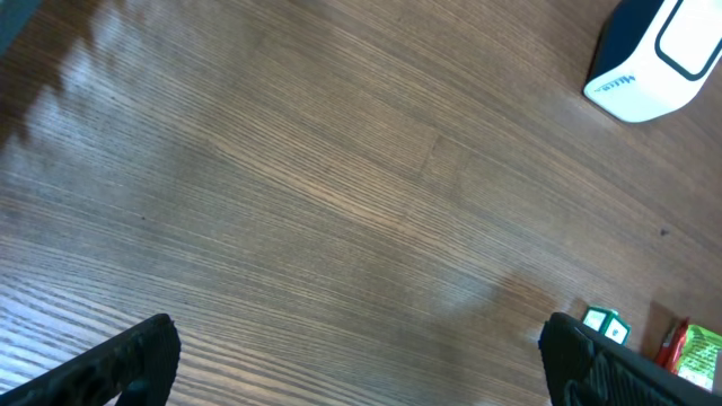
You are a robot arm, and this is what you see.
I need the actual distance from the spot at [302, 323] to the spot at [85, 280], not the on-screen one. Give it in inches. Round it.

6 in

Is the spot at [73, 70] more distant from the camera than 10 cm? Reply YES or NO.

YES

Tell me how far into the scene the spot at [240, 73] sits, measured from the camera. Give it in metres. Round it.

0.27 m

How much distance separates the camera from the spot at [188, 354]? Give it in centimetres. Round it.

25 cm

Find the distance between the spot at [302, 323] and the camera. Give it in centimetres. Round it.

28 cm

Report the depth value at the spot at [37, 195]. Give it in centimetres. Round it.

23 cm

